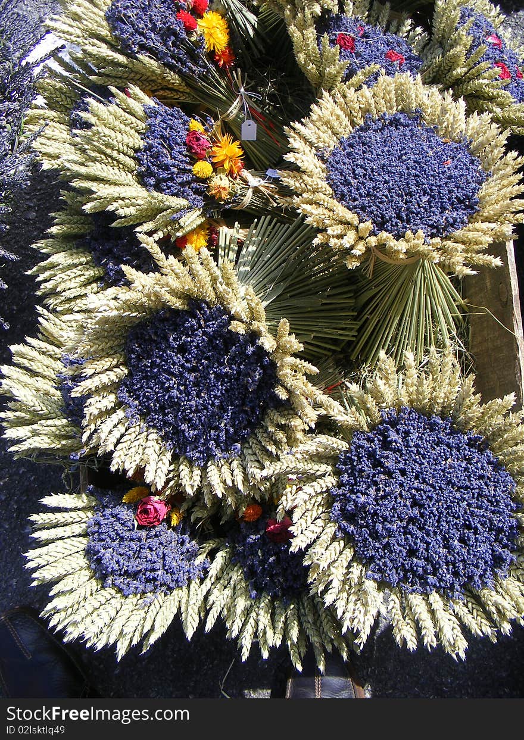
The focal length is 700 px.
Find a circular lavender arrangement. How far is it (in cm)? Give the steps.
Pixel: (426, 505)
Endpoints: (353, 436), (504, 574)
Apparent size = sqrt((504 - 353)^2 + (574 - 436)^2) = 205 px
Physical size: about 16.0 cm
Distance = focal length * physical size / apparent size = 700 * 16.0 / 205 = 54.6 cm
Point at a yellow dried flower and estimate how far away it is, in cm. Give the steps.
Pixel: (228, 155)
Endpoints: (221, 136), (236, 174)
Apparent size = sqrt((236 - 221)^2 + (174 - 136)^2) = 41 px
Physical size: about 3.9 cm
Distance = focal length * physical size / apparent size = 700 * 3.9 / 41 = 66.6 cm
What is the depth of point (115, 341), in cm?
59.9
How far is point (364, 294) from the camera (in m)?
0.66
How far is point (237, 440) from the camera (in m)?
0.59
